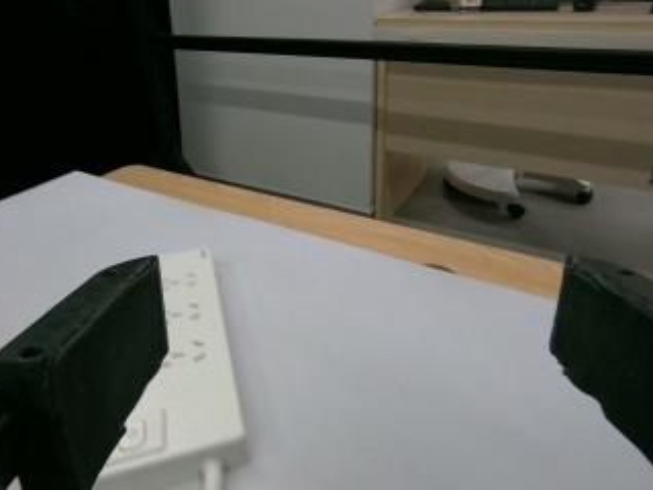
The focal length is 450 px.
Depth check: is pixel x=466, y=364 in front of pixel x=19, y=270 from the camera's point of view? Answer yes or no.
yes

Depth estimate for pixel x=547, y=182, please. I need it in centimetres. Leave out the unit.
205.1

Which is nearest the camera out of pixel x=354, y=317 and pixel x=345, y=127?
pixel x=354, y=317

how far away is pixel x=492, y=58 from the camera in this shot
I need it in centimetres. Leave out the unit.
95.9

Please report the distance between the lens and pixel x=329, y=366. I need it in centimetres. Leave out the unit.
32.1

